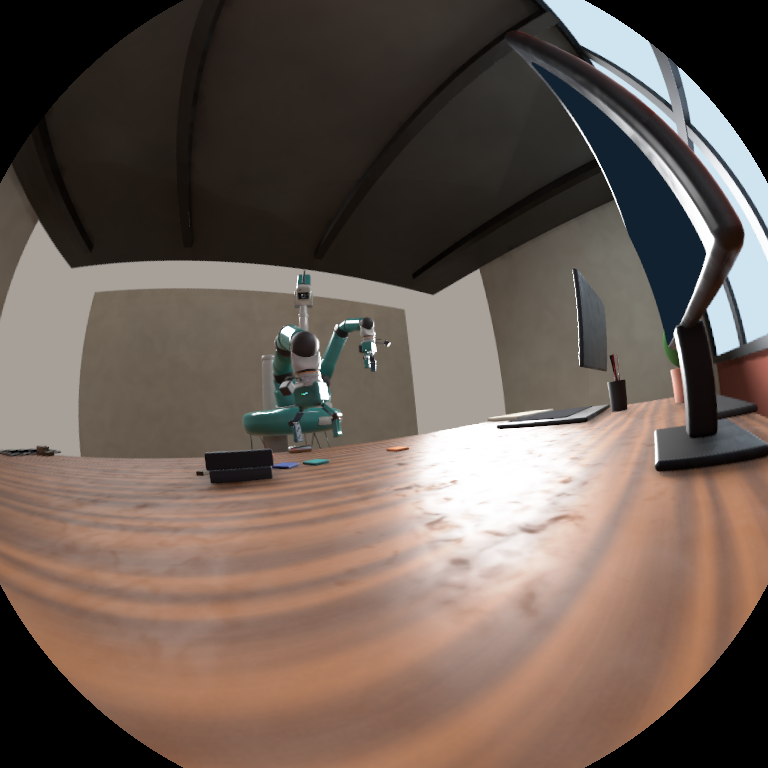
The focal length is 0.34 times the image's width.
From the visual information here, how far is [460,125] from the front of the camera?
1455 mm

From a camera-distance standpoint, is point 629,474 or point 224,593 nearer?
point 224,593

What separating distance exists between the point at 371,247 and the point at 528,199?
7.548 feet

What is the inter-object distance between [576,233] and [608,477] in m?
4.086

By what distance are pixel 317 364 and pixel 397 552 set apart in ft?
1.657

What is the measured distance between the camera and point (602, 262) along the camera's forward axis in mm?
2322

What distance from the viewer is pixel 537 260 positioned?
3.191 meters

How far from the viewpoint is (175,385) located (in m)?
3.327

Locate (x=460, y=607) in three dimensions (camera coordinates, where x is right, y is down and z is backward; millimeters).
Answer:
(38, 110, -92)

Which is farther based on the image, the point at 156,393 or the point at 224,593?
the point at 156,393

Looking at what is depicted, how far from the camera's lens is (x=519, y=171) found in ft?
6.335

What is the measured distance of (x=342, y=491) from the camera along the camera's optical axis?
1.118ft

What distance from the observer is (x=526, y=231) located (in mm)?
3025

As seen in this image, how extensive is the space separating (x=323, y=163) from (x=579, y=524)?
2.951 meters

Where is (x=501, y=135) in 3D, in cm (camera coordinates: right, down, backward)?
(112.1, -237.0, -149.5)

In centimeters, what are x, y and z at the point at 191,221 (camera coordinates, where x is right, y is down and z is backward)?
(-230.7, -194.7, -209.3)

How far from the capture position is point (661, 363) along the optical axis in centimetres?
179.3

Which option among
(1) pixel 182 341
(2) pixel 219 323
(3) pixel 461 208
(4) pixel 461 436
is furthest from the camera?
(2) pixel 219 323

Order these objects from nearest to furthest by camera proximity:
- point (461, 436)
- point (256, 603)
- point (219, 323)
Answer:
point (256, 603)
point (461, 436)
point (219, 323)

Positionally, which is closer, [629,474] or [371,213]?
[629,474]

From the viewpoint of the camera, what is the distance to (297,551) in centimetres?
16.5

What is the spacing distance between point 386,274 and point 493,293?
1880 mm

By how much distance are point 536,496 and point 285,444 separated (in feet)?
4.492
